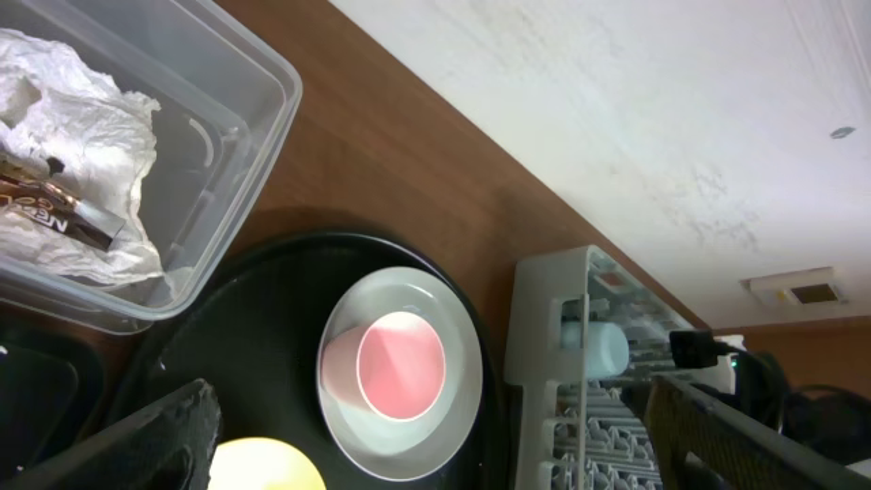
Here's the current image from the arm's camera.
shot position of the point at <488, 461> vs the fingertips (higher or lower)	lower
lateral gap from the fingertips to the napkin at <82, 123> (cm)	21.0 left
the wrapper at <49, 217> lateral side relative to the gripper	left
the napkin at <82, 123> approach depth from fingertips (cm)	19.4
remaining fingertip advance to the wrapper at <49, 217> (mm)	166
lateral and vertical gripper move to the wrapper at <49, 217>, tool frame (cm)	22.6 left / 2.5 down
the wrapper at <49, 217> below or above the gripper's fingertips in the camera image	above
